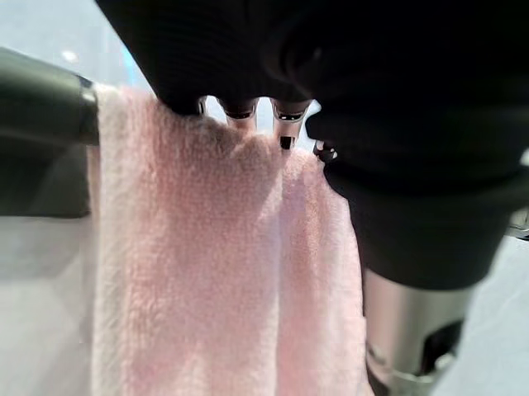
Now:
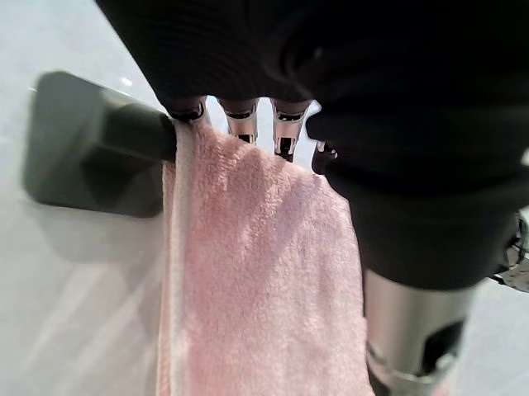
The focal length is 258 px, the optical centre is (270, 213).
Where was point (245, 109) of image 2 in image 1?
on the gripper
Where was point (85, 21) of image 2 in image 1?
out of view
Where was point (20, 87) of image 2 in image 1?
out of view
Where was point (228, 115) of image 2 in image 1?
on the gripper
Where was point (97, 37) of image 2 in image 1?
out of view
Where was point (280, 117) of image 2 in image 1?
on the gripper
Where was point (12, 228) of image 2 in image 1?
out of view
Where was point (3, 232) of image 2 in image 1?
out of view
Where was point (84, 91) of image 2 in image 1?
out of view
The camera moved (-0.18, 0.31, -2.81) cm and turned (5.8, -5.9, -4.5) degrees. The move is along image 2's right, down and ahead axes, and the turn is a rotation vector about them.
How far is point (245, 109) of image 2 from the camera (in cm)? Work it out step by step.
In image 1: it moves with the camera, so can't triangulate
Estimated depth ≈ 12.7 cm
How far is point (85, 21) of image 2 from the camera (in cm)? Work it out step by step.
In image 1: out of view, so can't triangulate
Estimated depth ≈ 15.1 cm
